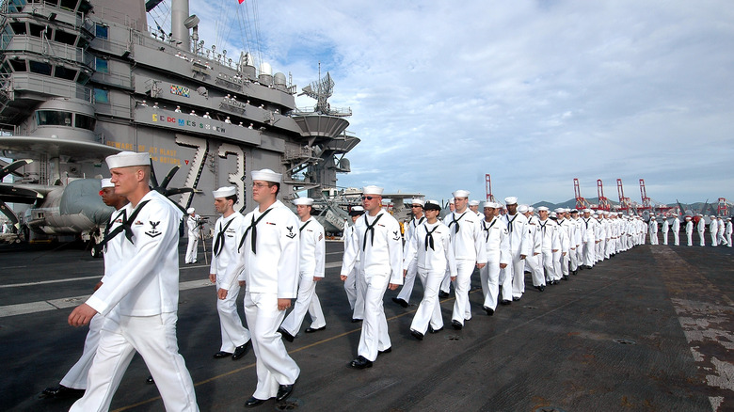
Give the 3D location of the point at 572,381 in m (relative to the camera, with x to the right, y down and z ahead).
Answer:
(2.19, 1.87, 3.98)

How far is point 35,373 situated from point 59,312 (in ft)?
10.9

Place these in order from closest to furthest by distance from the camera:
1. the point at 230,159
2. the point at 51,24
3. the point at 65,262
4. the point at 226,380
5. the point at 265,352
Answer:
1. the point at 265,352
2. the point at 226,380
3. the point at 65,262
4. the point at 51,24
5. the point at 230,159

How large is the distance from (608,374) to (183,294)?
8.33 m

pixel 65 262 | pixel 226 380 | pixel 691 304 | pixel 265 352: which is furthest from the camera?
pixel 65 262

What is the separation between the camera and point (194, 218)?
51.1ft

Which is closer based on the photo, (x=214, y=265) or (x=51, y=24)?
(x=214, y=265)

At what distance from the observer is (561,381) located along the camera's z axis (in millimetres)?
3975

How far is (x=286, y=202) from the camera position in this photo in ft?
132

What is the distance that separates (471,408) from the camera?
338 centimetres

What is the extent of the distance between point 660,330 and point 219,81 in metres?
34.5

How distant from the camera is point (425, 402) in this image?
351cm

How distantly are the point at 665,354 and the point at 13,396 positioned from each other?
24.1ft

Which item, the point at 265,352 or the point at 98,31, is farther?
the point at 98,31

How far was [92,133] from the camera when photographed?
23125mm

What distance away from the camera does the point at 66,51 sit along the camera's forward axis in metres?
22.1

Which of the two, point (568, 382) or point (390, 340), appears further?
point (390, 340)

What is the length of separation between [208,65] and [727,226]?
140 feet

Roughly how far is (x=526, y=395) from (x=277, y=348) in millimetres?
2453

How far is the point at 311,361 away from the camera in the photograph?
15.1 ft

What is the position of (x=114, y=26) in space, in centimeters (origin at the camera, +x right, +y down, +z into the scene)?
(-1781, -1263, 2633)

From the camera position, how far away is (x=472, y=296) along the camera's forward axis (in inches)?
353

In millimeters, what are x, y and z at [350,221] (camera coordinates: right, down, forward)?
(-1420, 1339, 32219)
